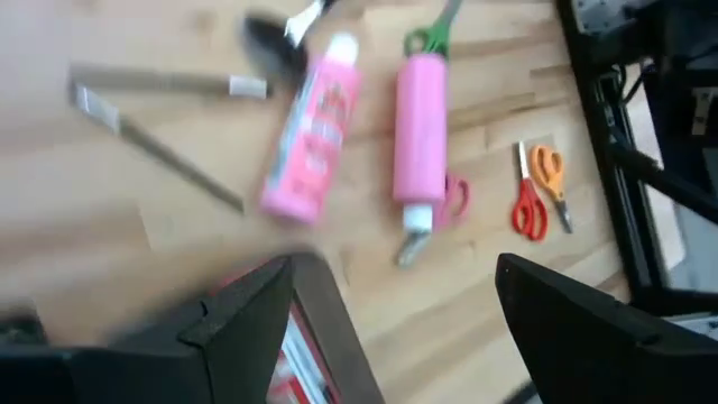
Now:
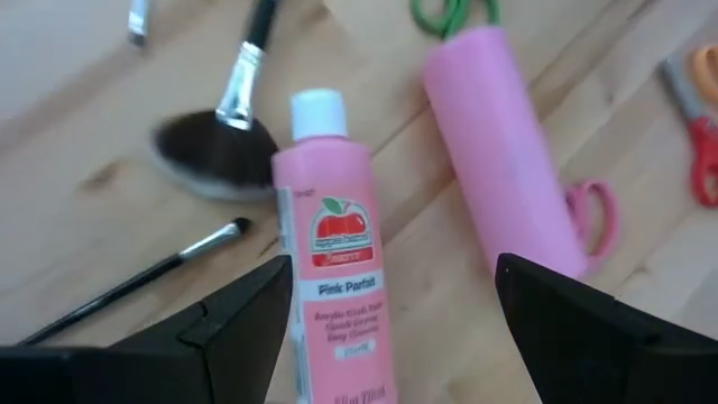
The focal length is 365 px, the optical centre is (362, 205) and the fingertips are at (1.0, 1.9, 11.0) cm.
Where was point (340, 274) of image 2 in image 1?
[325, 122]
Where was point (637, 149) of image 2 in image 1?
[491, 178]
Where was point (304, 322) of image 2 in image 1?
[296, 137]
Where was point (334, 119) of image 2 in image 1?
[350, 56]
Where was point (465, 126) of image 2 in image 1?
[410, 103]
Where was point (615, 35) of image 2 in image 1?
[501, 115]
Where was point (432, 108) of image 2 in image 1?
[396, 90]
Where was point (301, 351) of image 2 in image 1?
[286, 152]
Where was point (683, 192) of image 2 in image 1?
[506, 216]
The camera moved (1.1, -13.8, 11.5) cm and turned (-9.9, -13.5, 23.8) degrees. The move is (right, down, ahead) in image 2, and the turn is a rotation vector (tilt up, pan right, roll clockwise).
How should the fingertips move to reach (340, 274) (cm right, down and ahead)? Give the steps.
In image 1: (325, 122)
Lens distortion: small
Without the rotation = (325, 122) rotated by (9.9, 13.5, -23.8) degrees = (364, 60)
Shift in y = 60 - 274 = -214 px
Pixels from centre = 60 - 205 = -145 px
Depth = (focal length * move down - pixels from centre * move ahead) / shift = (365 * (-13.8) - (-145) * 11.5) / (-214) = (-5037 - (-1667.5)) / (-214) = -3369.5 / (-214) = 15.7 cm
Right of the camera = (x - centre x) * depth / focal length = (340 - 362) * 15.7 / 365 = -0.9 cm
Down from the camera = (y - centre y) * depth / focal length = (274 - 205) * 15.7 / 365 = 3.0 cm
Offset = (right, down, depth) - fingertips = (-0.9, 3.0, 15.7) - (1.0, 1.9, 11.0) = (-1.9, 1.1, 4.7) cm
Between the fingers? no
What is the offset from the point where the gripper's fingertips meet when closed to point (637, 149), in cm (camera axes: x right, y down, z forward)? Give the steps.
In image 1: (491, 178)
Lens distortion: small
Without the rotation = (491, 178) rotated by (9.9, 13.5, -23.8) degrees = (564, 29)
Shift in y = 29 - 149 = -120 px
Pixels from centre = 29 - 205 = -176 px
Depth = (focal length * move down - pixels from centre * move ahead) / shift = (365 * (-13.8) - (-176) * 11.5) / (-120) = (-5037 - (-2024)) / (-120) = -3013 / (-120) = 25.1 cm
Right of the camera ≈ 19.2 cm
Down from the camera ≈ -3.9 cm
Offset = (right, down, depth) - fingertips = (19.2, -3.9, 25.1) - (1.0, 1.9, 11.0) = (18.2, -5.8, 14.1) cm
Between the fingers? no
